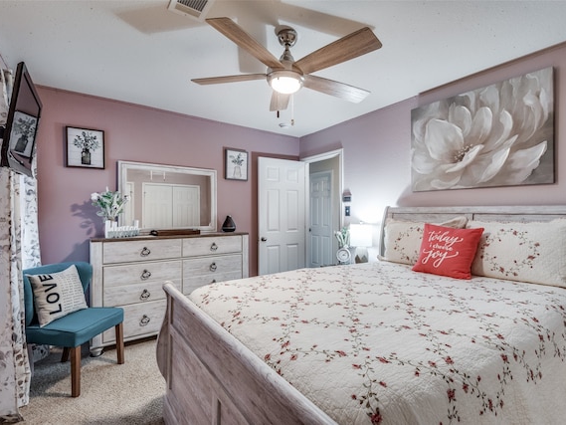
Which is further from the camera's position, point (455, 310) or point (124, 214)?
point (124, 214)

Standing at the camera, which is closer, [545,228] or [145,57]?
[545,228]

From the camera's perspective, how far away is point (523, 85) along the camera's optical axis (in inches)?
89.4

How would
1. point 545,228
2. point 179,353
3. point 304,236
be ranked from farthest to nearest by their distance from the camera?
point 304,236 > point 545,228 > point 179,353

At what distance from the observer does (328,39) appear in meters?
2.05

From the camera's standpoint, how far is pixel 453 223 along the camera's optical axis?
2433 millimetres

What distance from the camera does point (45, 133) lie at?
289cm

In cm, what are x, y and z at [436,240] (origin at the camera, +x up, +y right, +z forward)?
(-21, 118, 225)

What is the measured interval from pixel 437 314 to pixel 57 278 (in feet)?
8.80

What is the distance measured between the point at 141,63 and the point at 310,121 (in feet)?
7.00

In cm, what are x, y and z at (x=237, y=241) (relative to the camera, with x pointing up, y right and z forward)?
(-34, -54, 352)

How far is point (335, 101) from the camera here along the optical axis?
10.5 feet

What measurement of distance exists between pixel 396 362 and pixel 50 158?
3.44 metres

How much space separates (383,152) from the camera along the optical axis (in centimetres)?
340

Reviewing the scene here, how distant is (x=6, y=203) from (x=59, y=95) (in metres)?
1.62

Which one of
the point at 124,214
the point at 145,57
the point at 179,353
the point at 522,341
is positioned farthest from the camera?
the point at 124,214

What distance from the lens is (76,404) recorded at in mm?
1990

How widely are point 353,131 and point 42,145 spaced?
133 inches

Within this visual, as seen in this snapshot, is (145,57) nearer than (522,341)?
No

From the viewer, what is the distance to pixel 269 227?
167 inches

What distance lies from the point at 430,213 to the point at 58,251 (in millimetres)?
3624

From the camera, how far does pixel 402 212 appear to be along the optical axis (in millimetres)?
3042

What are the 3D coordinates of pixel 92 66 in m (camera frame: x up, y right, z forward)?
(1.21, -1.58, 2.47)
